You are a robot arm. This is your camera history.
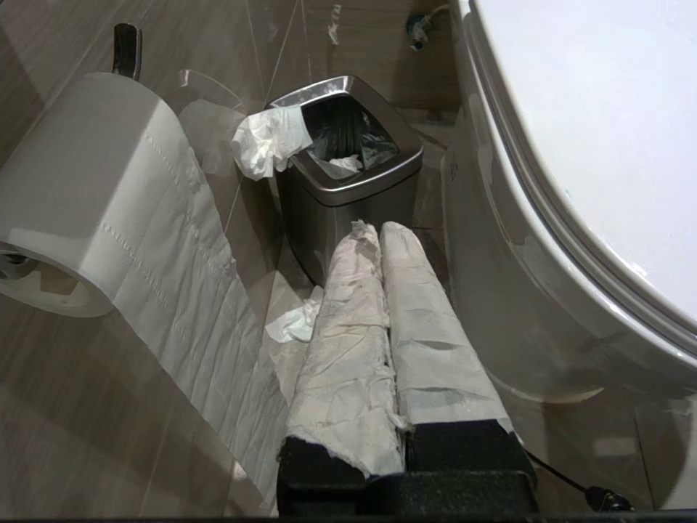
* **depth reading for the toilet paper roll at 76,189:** 18.9 cm
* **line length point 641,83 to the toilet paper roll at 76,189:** 50.7 cm
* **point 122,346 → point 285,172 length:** 39.7 cm
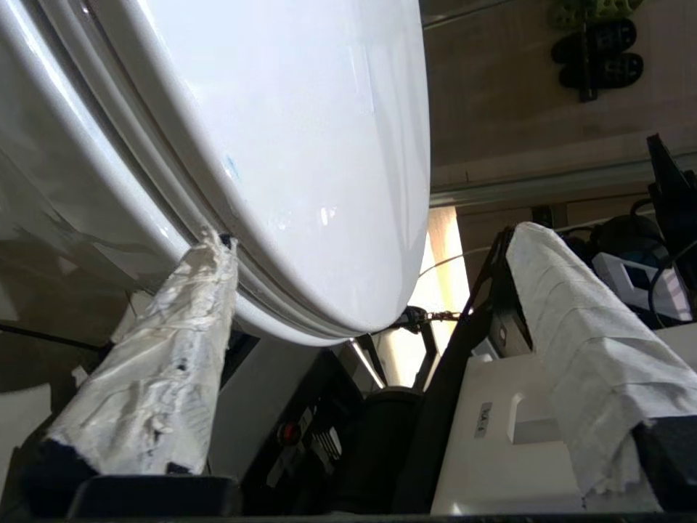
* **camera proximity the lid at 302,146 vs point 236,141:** point 236,141
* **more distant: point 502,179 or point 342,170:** point 502,179
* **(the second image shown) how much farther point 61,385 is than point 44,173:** 36.9 cm
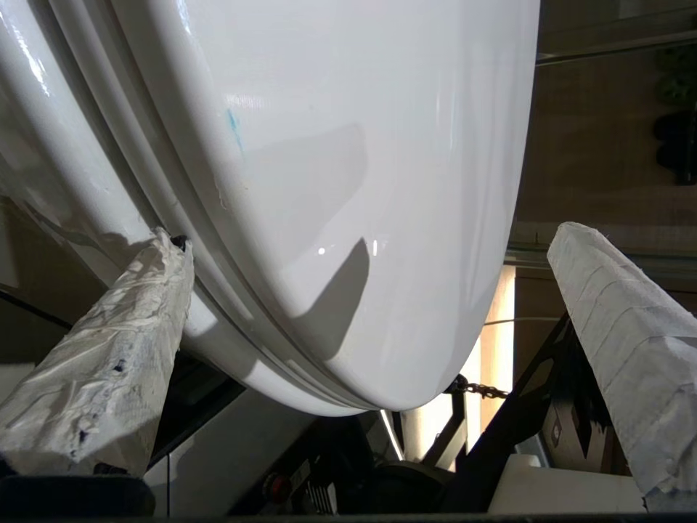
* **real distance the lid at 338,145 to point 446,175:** 9.0 cm
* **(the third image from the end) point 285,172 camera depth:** 70.8 cm
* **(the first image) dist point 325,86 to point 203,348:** 56.8 cm
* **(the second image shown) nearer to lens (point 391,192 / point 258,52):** point 258,52
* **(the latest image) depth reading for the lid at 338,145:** 15.0 cm
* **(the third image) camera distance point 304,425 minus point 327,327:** 32.8 cm
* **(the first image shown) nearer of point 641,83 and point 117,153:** point 117,153
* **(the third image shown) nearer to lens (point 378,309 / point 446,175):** point 378,309
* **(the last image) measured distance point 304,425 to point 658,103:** 139.1 cm
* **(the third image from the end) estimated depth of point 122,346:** 37.8 cm
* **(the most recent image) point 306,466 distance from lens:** 49.5 cm
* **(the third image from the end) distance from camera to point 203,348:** 30.2 cm
